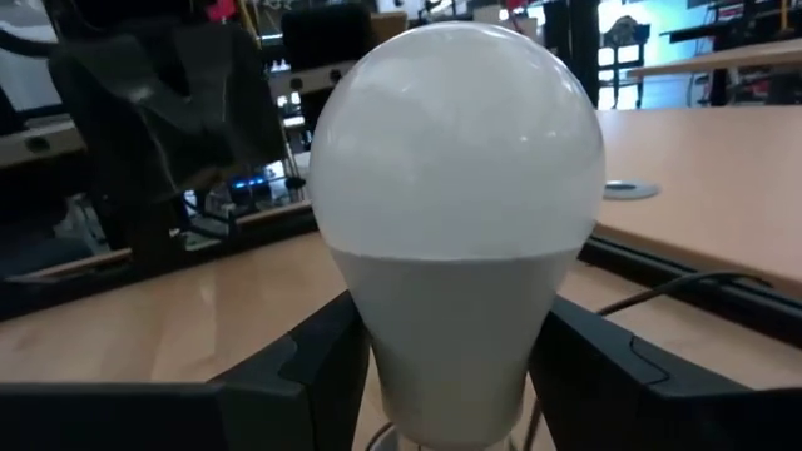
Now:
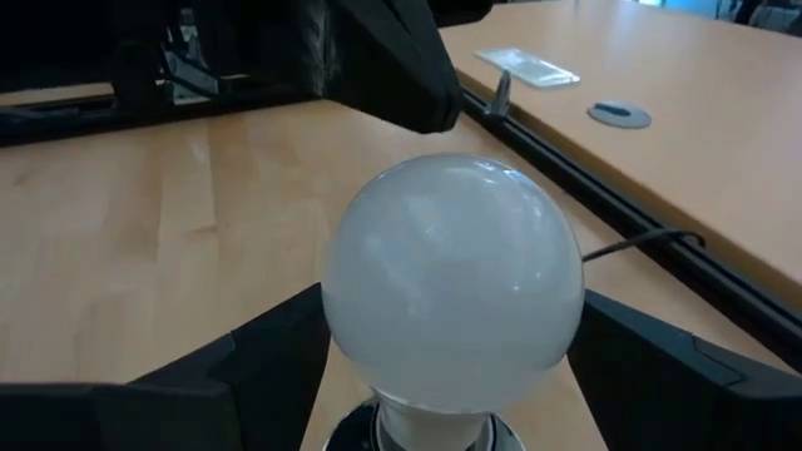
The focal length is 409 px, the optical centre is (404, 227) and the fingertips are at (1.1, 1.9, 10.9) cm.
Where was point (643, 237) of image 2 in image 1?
[674, 283]
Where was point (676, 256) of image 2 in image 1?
[725, 297]
